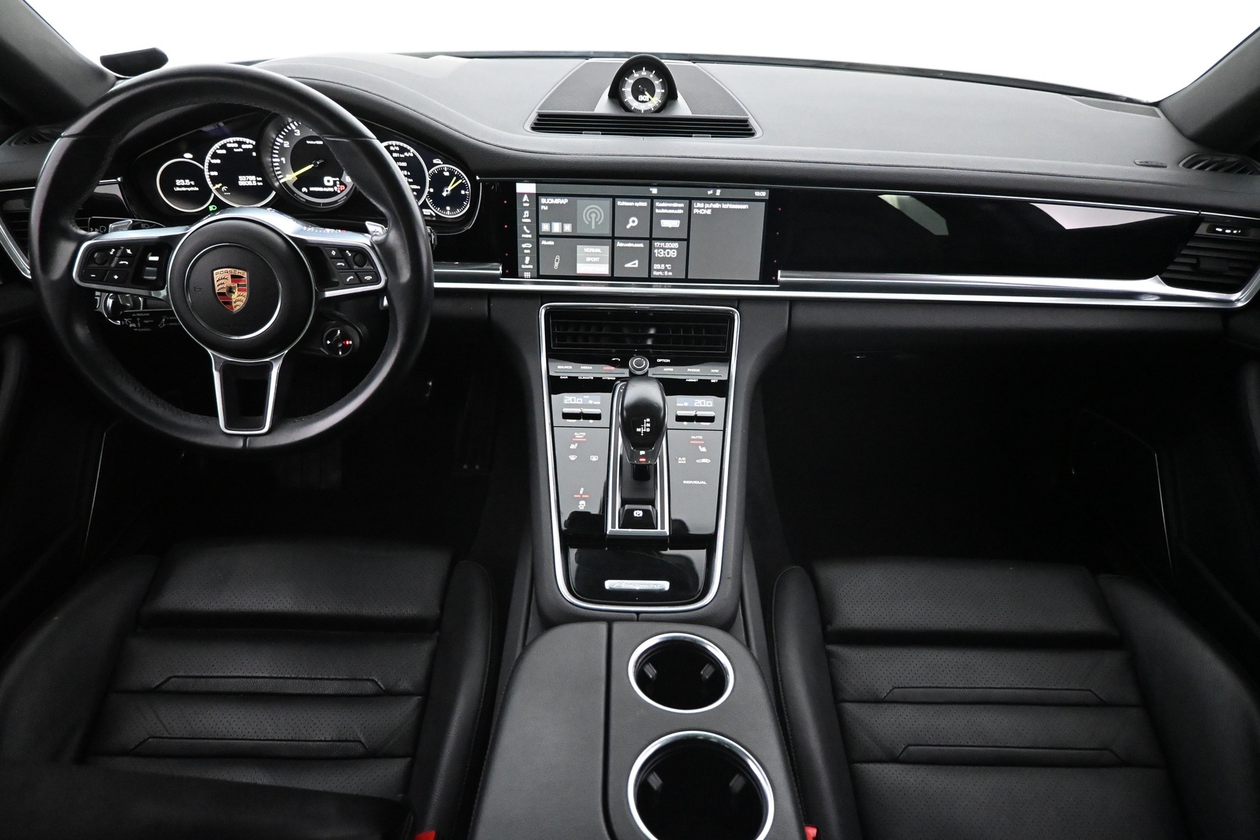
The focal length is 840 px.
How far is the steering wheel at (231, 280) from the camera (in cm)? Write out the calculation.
Edge pixels: (30, 257), (432, 257)
True size: about 40.2 cm
Apparent size = 432 - 30 = 402 px
Distance from the camera = focal length * true size / apparent size = 840 * 40.2 / 402 = 84.0 cm
